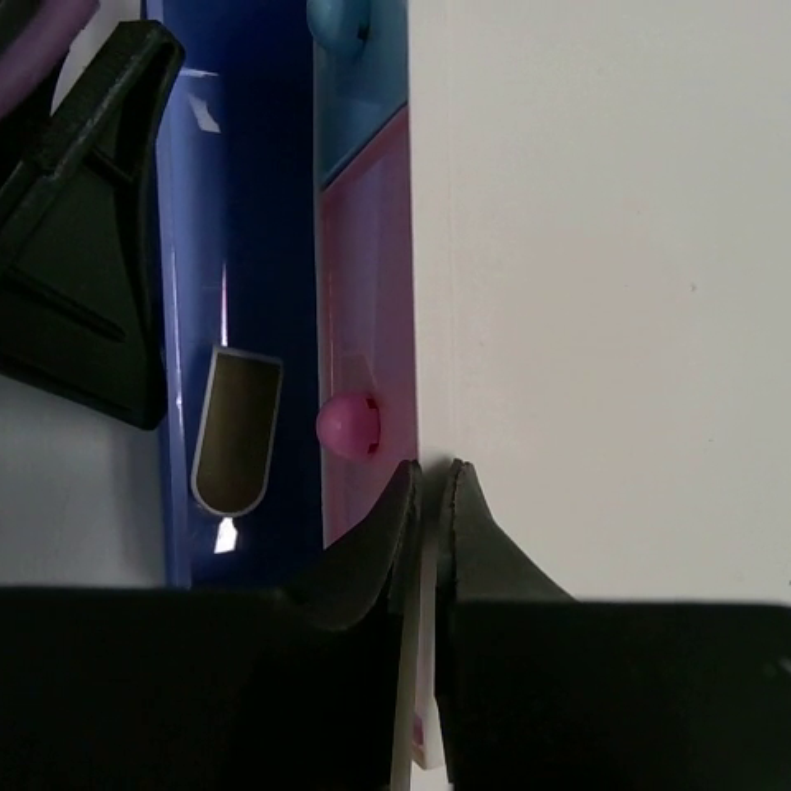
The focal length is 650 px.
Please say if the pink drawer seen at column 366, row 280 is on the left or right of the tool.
Left
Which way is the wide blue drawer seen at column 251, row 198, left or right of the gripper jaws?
Left
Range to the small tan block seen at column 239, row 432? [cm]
Around 26.8 centimetres
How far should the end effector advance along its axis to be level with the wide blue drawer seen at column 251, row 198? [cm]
Around 15.5 centimetres
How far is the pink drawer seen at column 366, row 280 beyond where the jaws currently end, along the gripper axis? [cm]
Around 4.8 centimetres
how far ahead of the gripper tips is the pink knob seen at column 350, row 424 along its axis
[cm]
Around 1.9 centimetres
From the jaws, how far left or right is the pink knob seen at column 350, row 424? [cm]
Left: 2.3 centimetres
